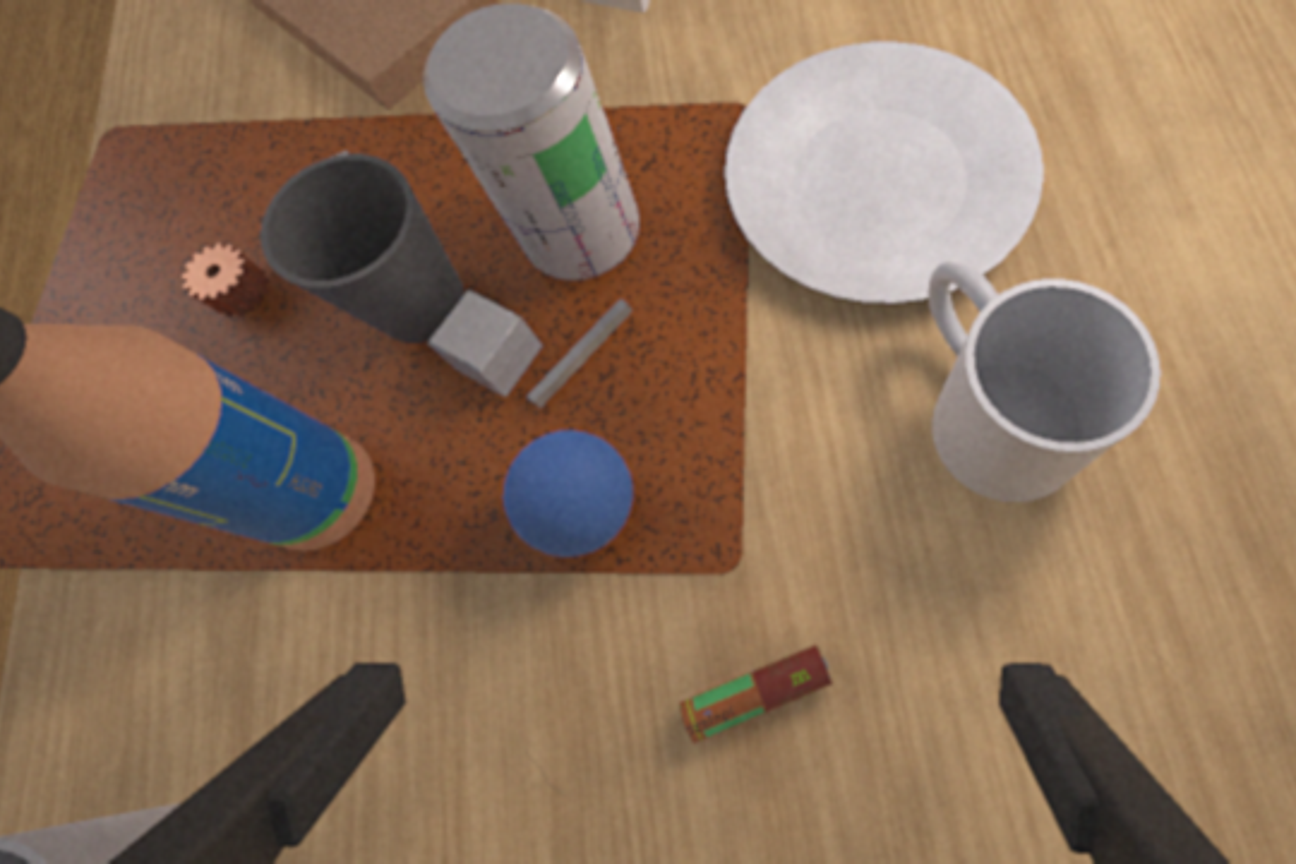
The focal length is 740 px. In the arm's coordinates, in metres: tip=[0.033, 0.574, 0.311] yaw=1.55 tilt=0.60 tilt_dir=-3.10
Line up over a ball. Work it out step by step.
Ball: at (567, 493)
Going straight down, the gripper lands at: (768, 686)
Error right in the picture: about -0.082 m
Error up in the picture: about 0.075 m
Picture right, in the arm's axes = (cos(yaw), sin(yaw)) = (cos(1.55), sin(1.55)) = (0.021, 1.000)
Picture up, in the arm's axes = (-sin(yaw), cos(yaw)) = (-1.000, 0.021)
Move = error right * picture right + error up * picture up = -0.082 * (0.021, 1.000) + 0.075 * (-1.000, 0.021) = (-0.077, -0.080) m
Goal = tip + move = (0.033, 0.574) + (-0.077, -0.080) = (-0.044, 0.494) m
Length of the move = sqrt((-0.077)^2 + (-0.080)^2) = 0.111 m
Lined up before the move (within 0.02 m)? 0.111 >= 0.02, so no
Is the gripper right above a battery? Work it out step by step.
Battery: at (754, 694)
Going straight down, the gripper lands at: (768, 686)
Error right in the picture: about -0.006 m
Error up in the picture: about -0.004 m
Picture right, in the arm's axes = (cos(yaw), sin(yaw)) = (cos(1.55), sin(1.55)) = (0.021, 1.000)
Picture up, in the arm's axes = (-sin(yaw), cos(yaw)) = (-1.000, 0.021)
Move = error right * picture right + error up * picture up = -0.006 * (0.021, 1.000) + (-0.004) * (-1.000, 0.021) = (0.004, -0.006) m
Goal = tip + move = (0.033, 0.574) + (0.004, -0.006) = (0.037, 0.568) m
Length of the move = sqrt(0.004^2 + (-0.006)^2) = 0.007 m
Lined up (within 0.02 m)? 0.007 < 0.02, so yes
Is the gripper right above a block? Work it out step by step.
Block: at (486, 342)
Going straight down, the gripper lands at: (768, 686)
Error right in the picture: about -0.135 m
Error up in the picture: about 0.157 m
Picture right, in the arm's axes = (cos(yaw), sin(yaw)) = (cos(1.55), sin(1.55)) = (0.021, 1.000)
Picture up, in the arm's axes = (-sin(yaw), cos(yaw)) = (-1.000, 0.021)
Move = error right * picture right + error up * picture up = -0.135 * (0.021, 1.000) + 0.157 * (-1.000, 0.021) = (-0.160, -0.132) m
Goal = tip + move = (0.033, 0.574) + (-0.160, -0.132) = (-0.127, 0.442) m
Length of the move = sqrt((-0.160)^2 + (-0.132)^2) = 0.207 m
Lined up (within 0.02 m)? 0.207 >= 0.02, so no
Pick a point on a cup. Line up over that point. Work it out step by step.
Cup: at (349, 234)
Going straight down, the gripper lands at: (768, 686)
Error right in the picture: about -0.212 m
Error up in the picture: about 0.218 m
Picture right, in the arm's axes = (cos(yaw), sin(yaw)) = (cos(1.55), sin(1.55)) = (0.021, 1.000)
Picture up, in the arm's axes = (-sin(yaw), cos(yaw)) = (-1.000, 0.021)
Move = error right * picture right + error up * picture up = -0.212 * (0.021, 1.000) + 0.218 * (-1.000, 0.021) = (-0.222, -0.207) m
Goal = tip + move = (0.033, 0.574) + (-0.222, -0.207) = (-0.189, 0.367) m
Length of the move = sqrt((-0.222)^2 + (-0.207)^2) = 0.304 m
Lined up before the move (within 0.02 m)? 0.304 >= 0.02, so no
